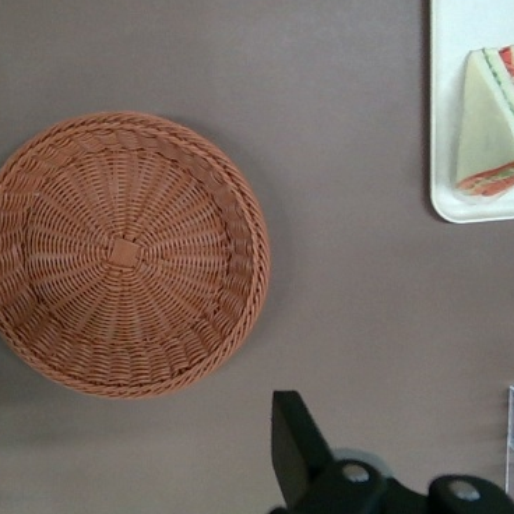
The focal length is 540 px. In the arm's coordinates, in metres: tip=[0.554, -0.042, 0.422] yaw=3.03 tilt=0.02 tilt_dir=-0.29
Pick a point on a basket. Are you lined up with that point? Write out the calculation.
Basket: pixel (122, 245)
Spot straight below the gripper: (184, 205)
Error right in the image ≈ -0.067 m
Error up in the image ≈ -0.043 m
Image right, in the arm's axes = (cos(yaw), sin(yaw)) = (cos(3.03), sin(3.03)) = (-0.994, 0.111)
Image up, in the arm's axes = (-sin(yaw), cos(yaw)) = (-0.111, -0.994)
Move = error right * image right + error up * image up = -0.067 * (-0.994, 0.111) + (-0.043) * (-0.111, -0.994) = (0.071, 0.035) m
Goal = tip + move = (0.554, -0.042) + (0.071, 0.035) = (0.625, -0.007) m
Length of the move = sqrt(0.071^2 + 0.035^2) = 0.079 m
Lined up (within 0.02 m)? 0.079 >= 0.02, so no
